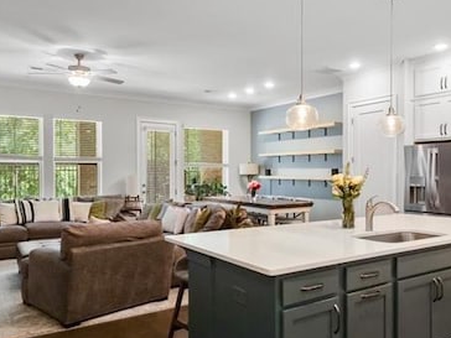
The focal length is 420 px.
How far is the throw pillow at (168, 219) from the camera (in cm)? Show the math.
Endpoints: (169, 205), (169, 233)
Actual size ≈ 38.2 cm
Apparent size = 233 - 205 = 28 px
Depth = focal length · actual size / apparent size = 420 · 38.2 / 28 = 573.0 cm
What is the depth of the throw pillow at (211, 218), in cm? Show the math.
Endpoints: (222, 207), (201, 230)
Actual size ≈ 36.5 cm
Apparent size = √((222 - 201)² + (230 - 207)²) = 31 px
Depth = focal length · actual size / apparent size = 420 · 36.5 / 31 = 494.5 cm
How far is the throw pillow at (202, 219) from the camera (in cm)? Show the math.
Endpoints: (207, 205), (192, 232)
Actual size ≈ 35.5 cm
Apparent size = √((207 - 192)² + (232 - 205)²) = 31 px
Depth = focal length · actual size / apparent size = 420 · 35.5 / 31 = 481.0 cm
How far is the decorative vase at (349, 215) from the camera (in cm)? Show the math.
Endpoints: (348, 198), (348, 228)
Actual size ≈ 23.5 cm
Apparent size = 228 - 198 = 30 px
Depth = focal length · actual size / apparent size = 420 · 23.5 / 30 = 329.0 cm
